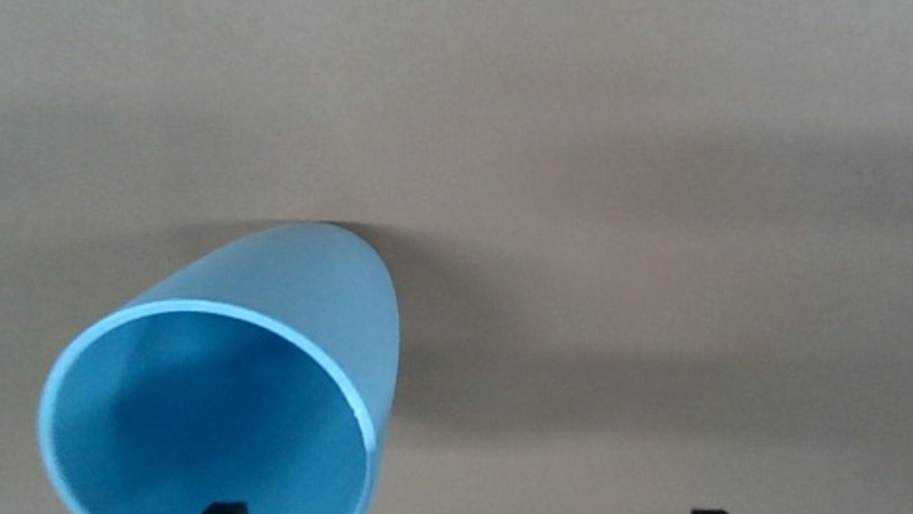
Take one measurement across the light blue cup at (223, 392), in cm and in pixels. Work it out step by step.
Physical size ≈ 7.6 cm
Endpoints: (54, 367), (388, 418)
Size in pixels = √((388 - 54)² + (418 - 367)²) = 338 px
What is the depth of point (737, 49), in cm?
24.7
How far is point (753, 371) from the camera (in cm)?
28.4
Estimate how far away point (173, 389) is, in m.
0.225
